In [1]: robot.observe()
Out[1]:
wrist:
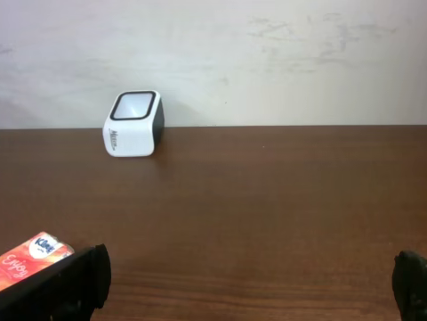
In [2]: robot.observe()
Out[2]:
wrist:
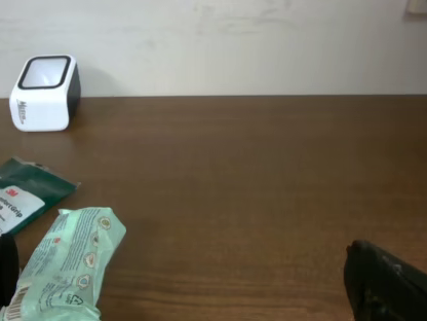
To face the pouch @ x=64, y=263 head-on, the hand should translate 85 mm left and 128 mm down.
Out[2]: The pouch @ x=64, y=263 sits 260 mm from the camera.
